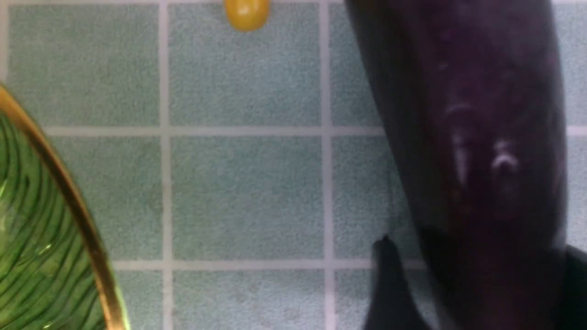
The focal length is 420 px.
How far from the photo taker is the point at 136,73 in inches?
5.04

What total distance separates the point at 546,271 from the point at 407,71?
2.10 inches

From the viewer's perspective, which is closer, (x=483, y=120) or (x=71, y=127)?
(x=483, y=120)

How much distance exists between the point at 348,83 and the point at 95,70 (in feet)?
0.255

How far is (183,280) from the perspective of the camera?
5.02 inches

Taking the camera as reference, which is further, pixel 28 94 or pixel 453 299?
pixel 28 94

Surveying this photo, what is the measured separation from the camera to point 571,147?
13.0 cm

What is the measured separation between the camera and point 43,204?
0.120m

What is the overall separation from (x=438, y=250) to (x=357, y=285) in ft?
0.132

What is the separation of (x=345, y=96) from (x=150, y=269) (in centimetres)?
8.0

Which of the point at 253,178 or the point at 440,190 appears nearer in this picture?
the point at 440,190

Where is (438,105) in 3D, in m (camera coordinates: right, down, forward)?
(0.027, -0.013, 0.083)

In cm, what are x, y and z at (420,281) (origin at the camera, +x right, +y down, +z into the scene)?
(3.6, 3.4, 12.9)

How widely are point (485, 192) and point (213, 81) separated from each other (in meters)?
0.086

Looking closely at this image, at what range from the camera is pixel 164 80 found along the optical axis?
129mm

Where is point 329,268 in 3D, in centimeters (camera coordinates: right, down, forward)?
(0.8, 3.0, 12.8)

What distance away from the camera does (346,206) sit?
129mm

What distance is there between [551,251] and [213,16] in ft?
0.369

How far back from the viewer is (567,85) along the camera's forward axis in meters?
0.131

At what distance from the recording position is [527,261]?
8.9cm

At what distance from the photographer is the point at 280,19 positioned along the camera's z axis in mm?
130
